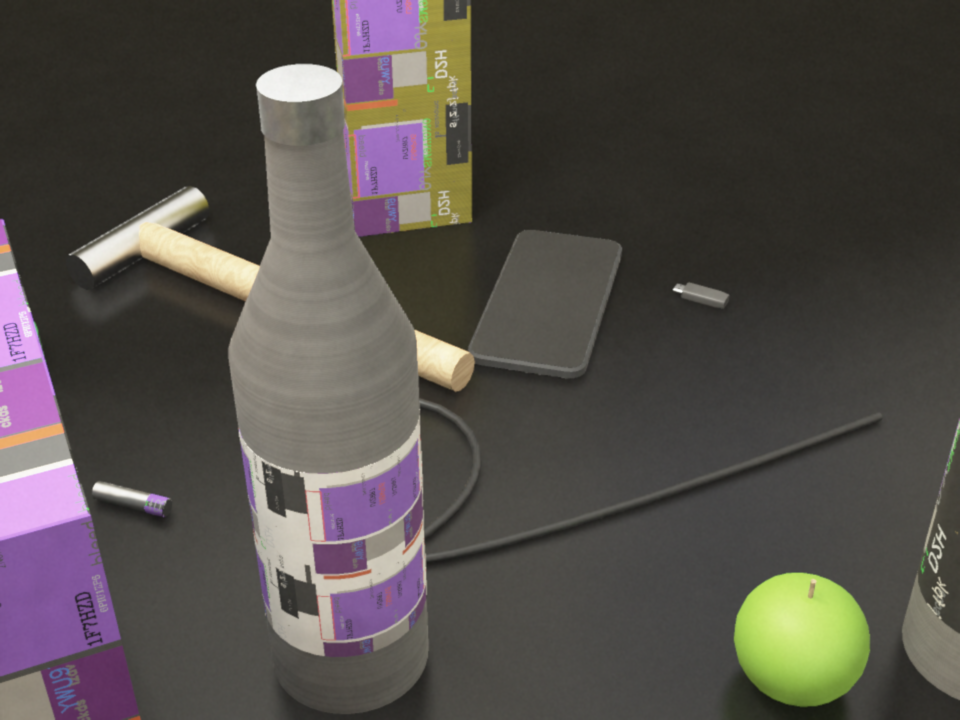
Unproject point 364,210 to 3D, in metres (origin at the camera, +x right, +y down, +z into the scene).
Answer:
(-0.082, -0.106, 0.947)

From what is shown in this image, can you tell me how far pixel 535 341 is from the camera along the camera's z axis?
2.769ft

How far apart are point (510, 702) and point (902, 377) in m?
0.35

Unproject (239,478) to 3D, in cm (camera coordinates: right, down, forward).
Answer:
(-13.5, 6.7, 75.5)

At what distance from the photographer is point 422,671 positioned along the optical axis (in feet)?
2.11

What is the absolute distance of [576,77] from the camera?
116.7 centimetres

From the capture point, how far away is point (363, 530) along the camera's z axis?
0.56 meters

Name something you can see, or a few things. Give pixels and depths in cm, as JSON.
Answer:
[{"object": "plug", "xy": [702, 295], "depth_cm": 88.7}]

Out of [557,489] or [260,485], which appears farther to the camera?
[557,489]

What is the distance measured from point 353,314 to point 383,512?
9.5 centimetres

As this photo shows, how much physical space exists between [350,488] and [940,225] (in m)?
0.59

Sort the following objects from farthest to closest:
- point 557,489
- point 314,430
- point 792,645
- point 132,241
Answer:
point 132,241 > point 557,489 > point 792,645 > point 314,430

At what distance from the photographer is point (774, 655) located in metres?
0.60

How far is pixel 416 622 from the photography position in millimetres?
618

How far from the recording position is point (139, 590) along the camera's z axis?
0.69m

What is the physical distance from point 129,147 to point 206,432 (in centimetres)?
37.0

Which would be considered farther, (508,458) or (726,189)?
(726,189)

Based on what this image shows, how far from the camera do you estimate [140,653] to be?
0.65 metres
